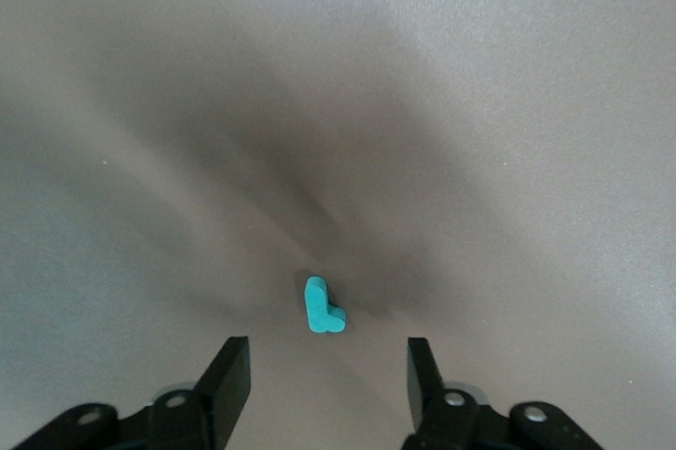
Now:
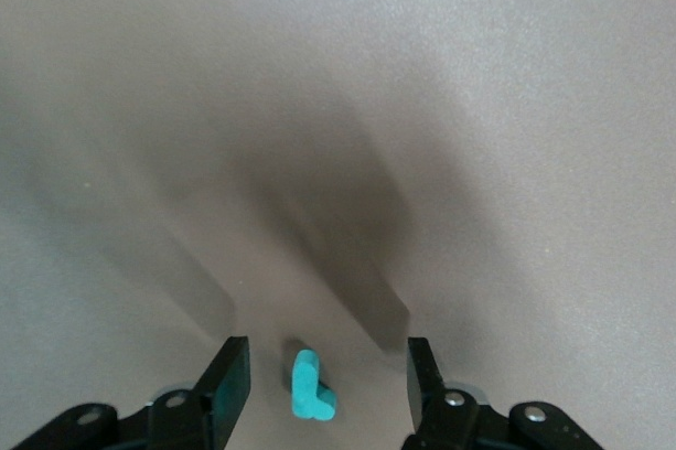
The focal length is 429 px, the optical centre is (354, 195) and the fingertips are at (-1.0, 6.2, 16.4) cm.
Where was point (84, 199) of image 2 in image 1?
[103, 173]
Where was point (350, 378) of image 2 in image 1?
[355, 297]
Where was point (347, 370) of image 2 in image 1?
[352, 290]
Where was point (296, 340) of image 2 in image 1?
[305, 270]
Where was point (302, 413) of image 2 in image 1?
[318, 327]
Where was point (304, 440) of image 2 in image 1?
[324, 352]
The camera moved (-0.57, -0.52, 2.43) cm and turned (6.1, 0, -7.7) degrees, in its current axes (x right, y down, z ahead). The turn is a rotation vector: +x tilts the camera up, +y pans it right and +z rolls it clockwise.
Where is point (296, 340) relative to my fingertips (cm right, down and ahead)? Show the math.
Match in image 1: (305, 270)
Lens distortion: small
Without the rotation = (305, 270) rotated by (-6.1, 0, 7.7) degrees = (291, 310)
Parallax in y = 310 - 340 = -30 px
Pixels from centre = 310 - 195 = 115 px
Depth = (focal length * move down - pixels from centre * move ahead) / parallax = (429 * (-0.52) - 115 * 2.43) / (-30) = (-223.08 - 279.45) / (-30) = -502.53 / (-30) = 16.8 cm
Right of the camera = (x - centre x) * depth / focal length = (296 - 354) * 16.8 / 429 = -2.3 cm
Down from the camera = (y - centre y) * depth / focal length = (340 - 195) * 16.8 / 429 = 5.7 cm
Offset = (right, down, depth) - fingertips = (-2.3, 5.7, 16.8) - (-1.0, 6.2, 16.4) = (-1.3, -0.5, 0.4) cm
If I closed now, would that point be between the fingertips? yes
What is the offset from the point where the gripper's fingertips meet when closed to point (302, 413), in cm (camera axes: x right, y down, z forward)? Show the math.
Match in image 1: (318, 327)
Lens distortion: small
Without the rotation = (318, 327) rotated by (-6.1, 0, 7.7) degrees = (295, 372)
Parallax in y = 372 - 413 = -41 px
Pixels from centre = 372 - 195 = 177 px
Depth = (focal length * move down - pixels from centre * move ahead) / parallax = (429 * (-0.52) - 177 * 2.43) / (-41) = (-223.08 - 430.11) / (-41) = -653.19 / (-41) = 15.9 cm
Right of the camera = (x - centre x) * depth / focal length = (302 - 354) * 15.9 / 429 = -1.9 cm
Down from the camera = (y - centre y) * depth / focal length = (413 - 195) * 15.9 / 429 = 8.1 cm
Offset = (right, down, depth) - fingertips = (-1.9, 8.1, 15.9) - (-1.0, 6.2, 16.4) = (-0.9, 1.9, -0.5) cm
If I closed now, would that point be between the fingertips? no
